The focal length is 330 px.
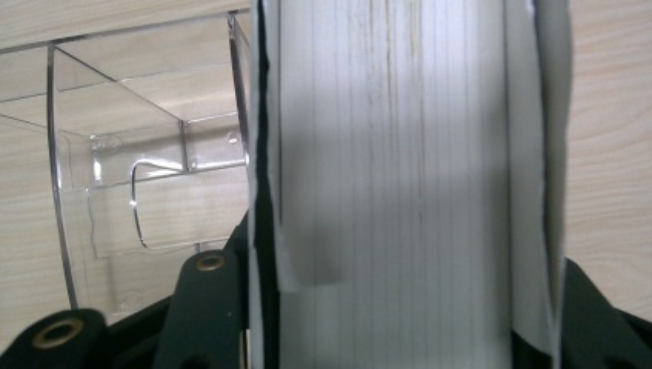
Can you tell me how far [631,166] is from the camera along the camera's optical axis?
255mm

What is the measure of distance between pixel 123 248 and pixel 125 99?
11.6 centimetres

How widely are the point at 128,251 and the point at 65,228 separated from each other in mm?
137

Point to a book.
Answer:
(392, 185)

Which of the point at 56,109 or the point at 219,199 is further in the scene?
the point at 219,199

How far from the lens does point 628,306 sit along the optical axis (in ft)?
0.821

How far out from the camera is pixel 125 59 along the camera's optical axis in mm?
159

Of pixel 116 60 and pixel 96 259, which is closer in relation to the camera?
pixel 116 60

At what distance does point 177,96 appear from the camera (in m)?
0.261

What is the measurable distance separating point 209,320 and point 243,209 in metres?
0.203

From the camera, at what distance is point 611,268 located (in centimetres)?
25.2

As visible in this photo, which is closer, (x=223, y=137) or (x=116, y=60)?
(x=116, y=60)

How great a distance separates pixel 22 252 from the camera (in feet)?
0.832

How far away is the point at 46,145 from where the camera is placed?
254 mm

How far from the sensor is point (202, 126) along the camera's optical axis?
260mm

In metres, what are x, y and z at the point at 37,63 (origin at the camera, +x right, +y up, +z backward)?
(-0.129, 0.054, -0.148)

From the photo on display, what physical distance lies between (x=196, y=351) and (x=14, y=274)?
0.301 meters

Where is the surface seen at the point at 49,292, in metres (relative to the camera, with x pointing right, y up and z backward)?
(-0.212, -0.083, -0.254)
